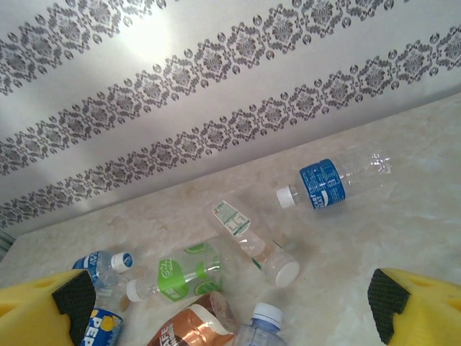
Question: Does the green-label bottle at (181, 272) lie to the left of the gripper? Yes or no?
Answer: yes

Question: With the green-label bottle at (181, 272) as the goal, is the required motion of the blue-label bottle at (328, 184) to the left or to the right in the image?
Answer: left

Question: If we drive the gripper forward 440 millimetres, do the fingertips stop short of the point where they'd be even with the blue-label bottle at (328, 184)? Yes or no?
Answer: no

